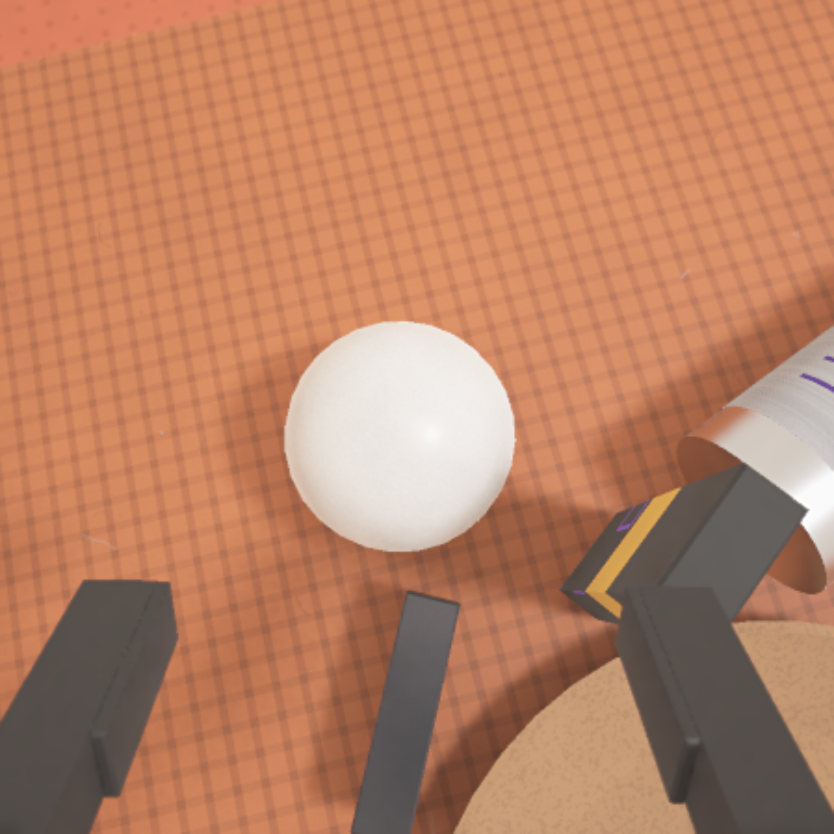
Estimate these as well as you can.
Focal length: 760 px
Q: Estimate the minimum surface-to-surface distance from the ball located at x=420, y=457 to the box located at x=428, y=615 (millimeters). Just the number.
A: 11
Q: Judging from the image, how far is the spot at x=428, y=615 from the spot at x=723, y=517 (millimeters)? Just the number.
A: 100
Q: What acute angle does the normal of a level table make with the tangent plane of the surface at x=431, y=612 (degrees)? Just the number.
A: 90
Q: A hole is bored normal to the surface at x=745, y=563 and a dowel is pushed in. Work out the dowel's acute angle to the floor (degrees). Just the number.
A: 90
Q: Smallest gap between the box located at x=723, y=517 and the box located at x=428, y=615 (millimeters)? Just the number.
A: 32
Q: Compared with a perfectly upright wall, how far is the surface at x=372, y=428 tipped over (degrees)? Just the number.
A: 80
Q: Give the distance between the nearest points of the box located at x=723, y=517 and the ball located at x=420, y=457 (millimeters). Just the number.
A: 33
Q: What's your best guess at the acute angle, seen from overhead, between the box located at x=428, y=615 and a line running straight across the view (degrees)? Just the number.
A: 77
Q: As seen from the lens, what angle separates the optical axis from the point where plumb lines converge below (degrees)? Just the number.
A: 12
